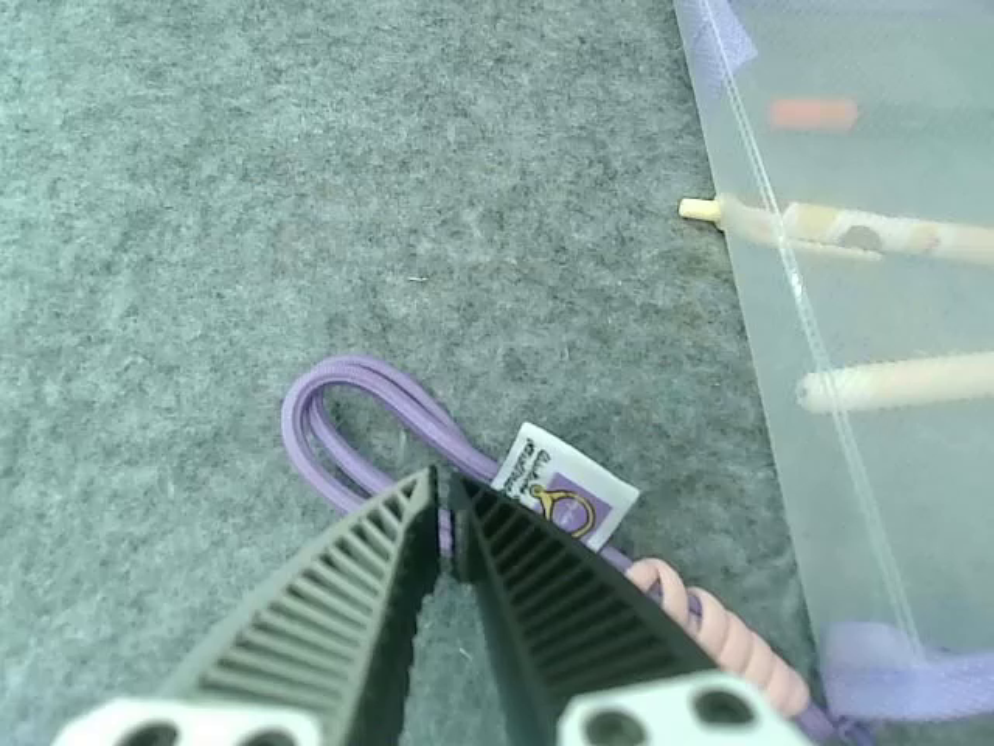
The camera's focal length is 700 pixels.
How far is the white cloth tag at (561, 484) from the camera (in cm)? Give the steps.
True size ~ 2.9 cm
Edge pixels: (509, 452), (620, 521)
Size in the image = sqrt((620 - 509)**2 + (521 - 452)**2) = 131 px
Depth = focal length * true size / size in the image = 700 * 2.9 / 131 = 15.5 cm
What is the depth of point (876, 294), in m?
0.205
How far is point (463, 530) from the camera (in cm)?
12.3
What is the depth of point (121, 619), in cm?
15.4
